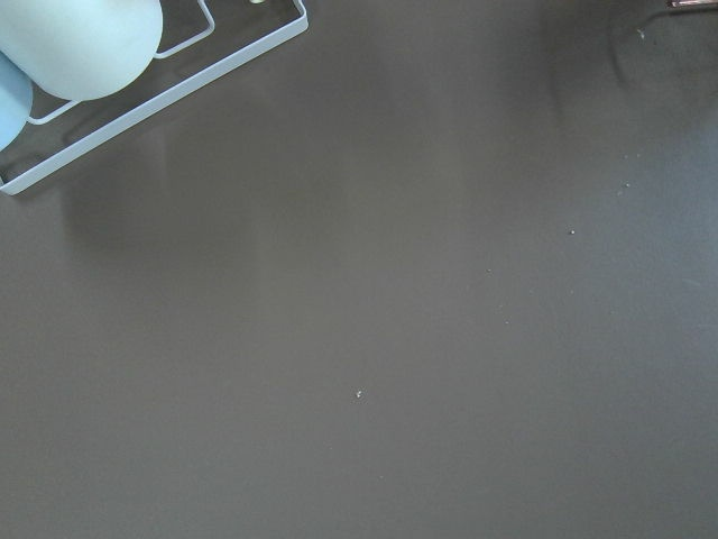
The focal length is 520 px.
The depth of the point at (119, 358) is 0.33 meters.
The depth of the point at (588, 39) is 0.35 meters.
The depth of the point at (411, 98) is 0.35 meters.
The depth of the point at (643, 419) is 0.33 meters.
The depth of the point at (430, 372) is 0.33 meters.
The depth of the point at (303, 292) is 0.33 meters.
